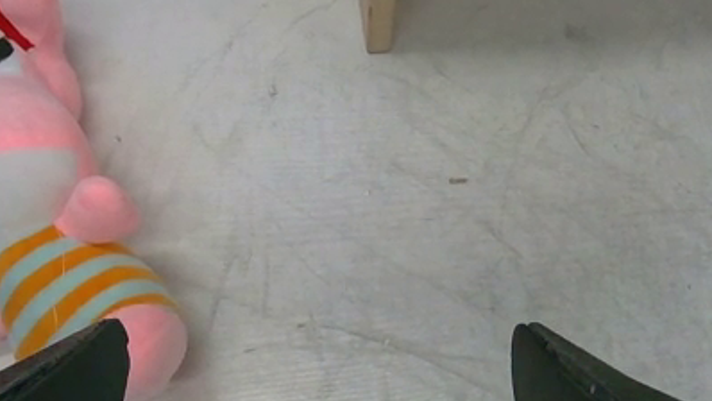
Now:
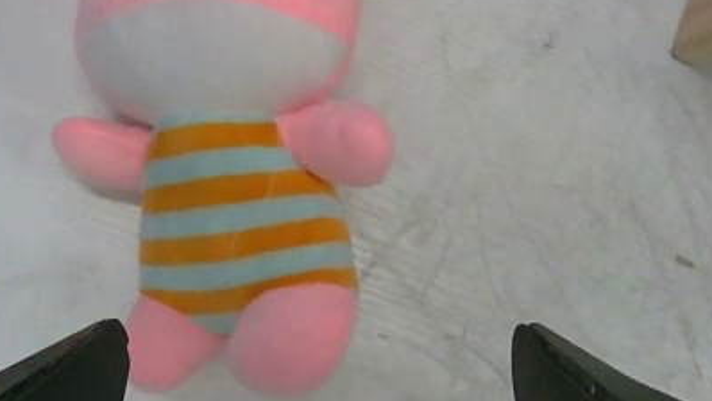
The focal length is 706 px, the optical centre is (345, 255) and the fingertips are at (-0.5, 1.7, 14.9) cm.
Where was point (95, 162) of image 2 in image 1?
out of view
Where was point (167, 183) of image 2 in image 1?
[4, 303]
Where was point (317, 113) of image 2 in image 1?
[69, 200]
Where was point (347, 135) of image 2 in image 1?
[82, 197]
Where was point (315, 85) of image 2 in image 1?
[66, 187]
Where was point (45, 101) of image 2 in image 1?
out of view
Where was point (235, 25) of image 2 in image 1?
out of view
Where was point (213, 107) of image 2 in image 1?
[6, 234]
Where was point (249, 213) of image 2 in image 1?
[56, 288]
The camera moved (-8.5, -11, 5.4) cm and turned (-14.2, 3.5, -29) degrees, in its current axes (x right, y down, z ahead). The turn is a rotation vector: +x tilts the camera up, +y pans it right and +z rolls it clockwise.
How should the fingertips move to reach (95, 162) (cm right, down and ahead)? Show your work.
In image 1: out of view, so can't triangulate
Depth ~ 26.3 cm
Right of the camera = (x - centre x) * depth / focal length = (95 - 345) * 26.3 / 706 = -9.3 cm
Down from the camera = (y - centre y) * depth / focal length = (162 - 255) * 26.3 / 706 = -3.5 cm
Offset = (right, down, depth) - fingertips = (-9.3, -3.5, 26.3) - (-0.5, 1.7, 14.9) = (-8.8, -5.2, 11.4) cm
Between the fingers? no
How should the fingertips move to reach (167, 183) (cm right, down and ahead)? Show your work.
In image 1: (4, 303)
Lens distortion: small
Without the rotation = (4, 303) rotated by (14.2, -3.5, 29) degrees = (0, -66)
Parallax in y = -66 - 183 = -249 px
Pixels from centre = -66 - 255 = -321 px
Depth = (focal length * move down - pixels from centre * move ahead) / parallax = (706 * (-11) - (-321) * 5.4) / (-249) = (-7766 - (-1733.4)) / (-249) = -6032.6 / (-249) = 24.2 cm
Right of the camera = (x - centre x) * depth / focal length = (167 - 345) * 24.2 / 706 = -6.1 cm
Down from the camera = (y - centre y) * depth / focal length = (183 - 255) * 24.2 / 706 = -2.5 cm
Offset = (right, down, depth) - fingertips = (-6.1, -2.5, 24.2) - (-0.5, 1.7, 14.9) = (-5.6, -4.2, 9.3) cm
Between the fingers? no
